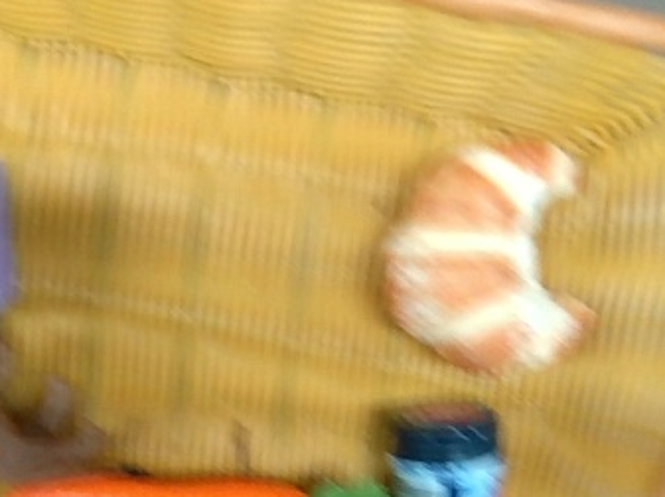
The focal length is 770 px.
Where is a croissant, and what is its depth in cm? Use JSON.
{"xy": [464, 290], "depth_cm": 30.7}
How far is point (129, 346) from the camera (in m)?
0.361
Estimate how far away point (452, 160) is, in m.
0.313
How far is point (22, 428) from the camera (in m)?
0.352
